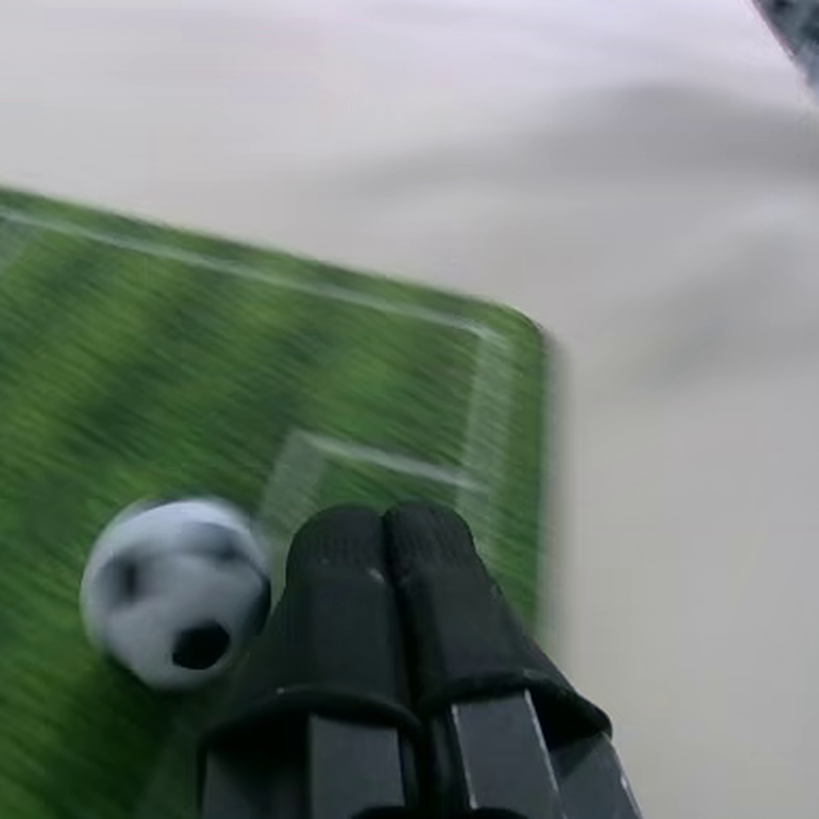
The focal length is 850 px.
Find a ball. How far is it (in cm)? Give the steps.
Pixel: (178, 579)
Endpoints: (116, 660), (237, 511)
Span in the image = √((237 − 116)² + (660 − 511)²) = 192 px
Physical span ≈ 2.4 cm
Distance from the camera = focal length × physical span ÷ span in the image = 850 × 2.4 ÷ 192 = 10.6 cm
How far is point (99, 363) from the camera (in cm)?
14.4
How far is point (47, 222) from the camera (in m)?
0.172
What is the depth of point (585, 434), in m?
0.145
